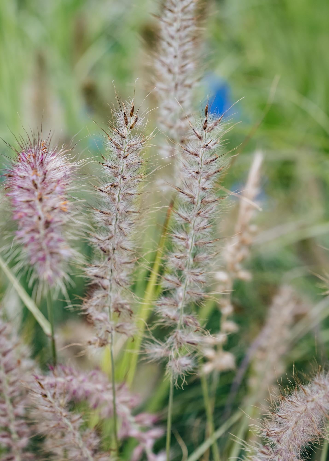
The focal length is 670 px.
Query: How far is it from the fuzzy flower spike at (191,244) over to the pink flower spike at (43,207)?
Result: 5.8 cm
Query: How much is the width of the green grass blade at (147,302)?
Result: 0.5 cm
Query: So which is larger, the fuzzy flower spike at (191,244) or else the pink flower spike at (43,207)?
Result: The fuzzy flower spike
